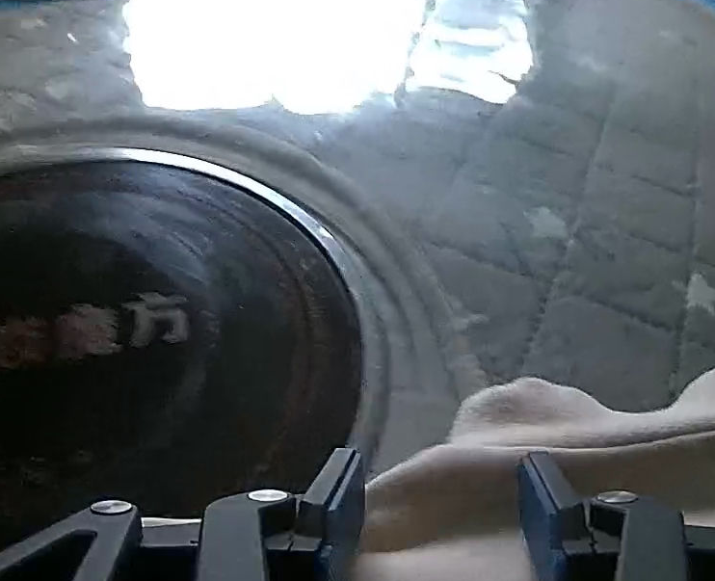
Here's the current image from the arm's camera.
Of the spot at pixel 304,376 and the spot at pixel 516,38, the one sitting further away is the spot at pixel 516,38.
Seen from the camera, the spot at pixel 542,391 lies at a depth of 18 cm.
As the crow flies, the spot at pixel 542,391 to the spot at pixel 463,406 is 3 cm.
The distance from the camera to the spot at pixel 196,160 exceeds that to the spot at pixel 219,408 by 9 cm.
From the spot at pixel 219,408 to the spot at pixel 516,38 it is 35 cm.
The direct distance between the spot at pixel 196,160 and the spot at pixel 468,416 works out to 18 cm.
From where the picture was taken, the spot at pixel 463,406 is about 21 cm away.
